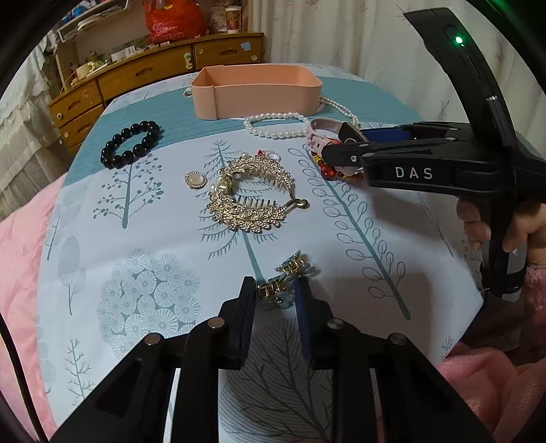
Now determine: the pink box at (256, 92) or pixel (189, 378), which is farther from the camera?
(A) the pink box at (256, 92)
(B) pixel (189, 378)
(A)
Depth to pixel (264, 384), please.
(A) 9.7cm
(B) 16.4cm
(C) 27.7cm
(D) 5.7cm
(A)
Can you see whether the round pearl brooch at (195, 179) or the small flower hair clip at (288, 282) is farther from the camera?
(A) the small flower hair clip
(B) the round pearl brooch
(B)
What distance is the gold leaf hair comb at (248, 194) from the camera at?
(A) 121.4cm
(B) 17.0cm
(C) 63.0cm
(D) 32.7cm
(B)
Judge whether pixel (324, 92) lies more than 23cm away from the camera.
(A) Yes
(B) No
(A)
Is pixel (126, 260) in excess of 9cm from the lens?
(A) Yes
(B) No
(A)
